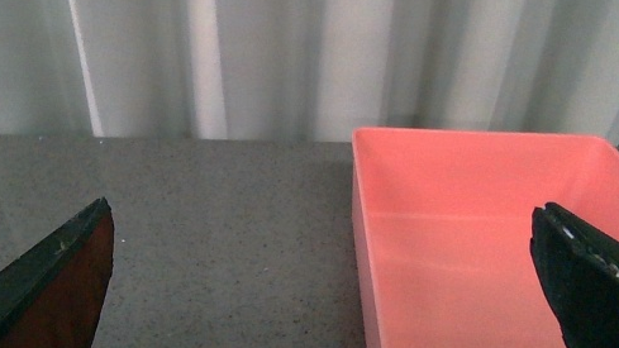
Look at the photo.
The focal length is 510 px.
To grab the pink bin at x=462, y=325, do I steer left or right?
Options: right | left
right
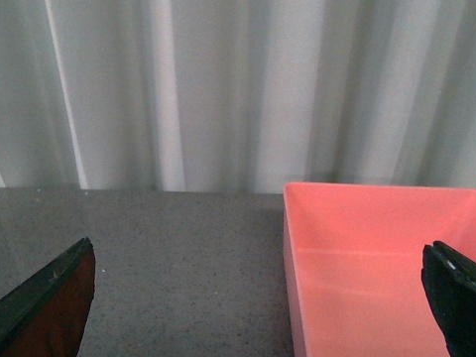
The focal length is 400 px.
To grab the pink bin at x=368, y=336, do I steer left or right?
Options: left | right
right
